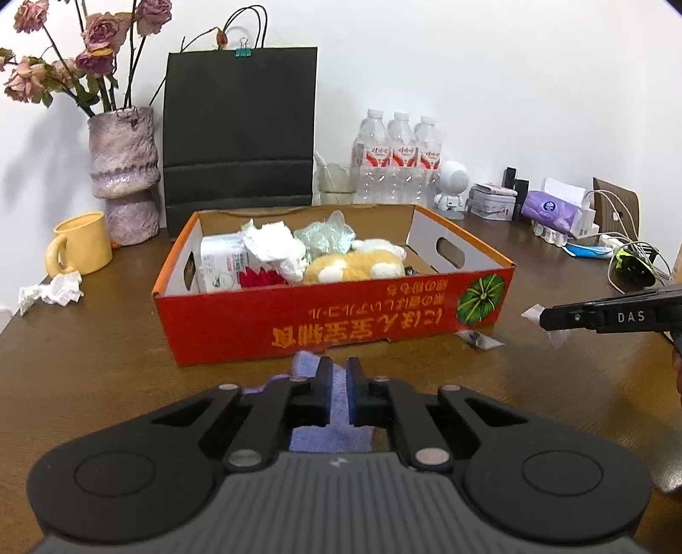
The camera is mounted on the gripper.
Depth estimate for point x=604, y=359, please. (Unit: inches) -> 10.4 in
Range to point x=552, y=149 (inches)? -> 31.3 in
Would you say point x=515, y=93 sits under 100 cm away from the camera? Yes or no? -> yes
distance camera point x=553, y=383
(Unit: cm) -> 23.7 cm
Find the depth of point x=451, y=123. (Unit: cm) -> 68.0 cm
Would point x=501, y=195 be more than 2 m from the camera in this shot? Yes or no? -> no
